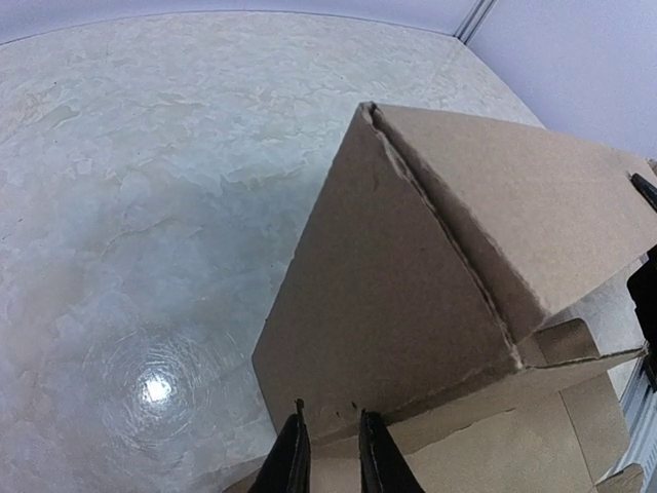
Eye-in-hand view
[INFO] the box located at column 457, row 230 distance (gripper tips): 6.6 cm.
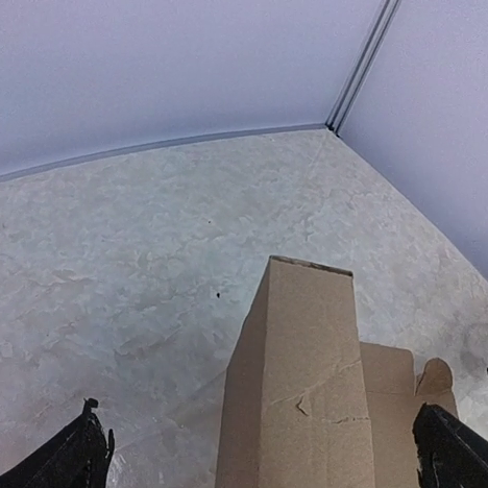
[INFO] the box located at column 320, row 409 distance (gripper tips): 9.4 cm.
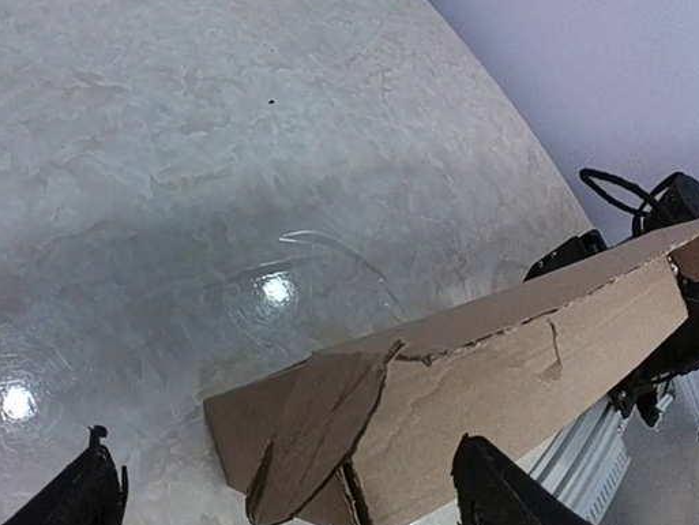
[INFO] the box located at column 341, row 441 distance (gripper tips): 3.2 cm.
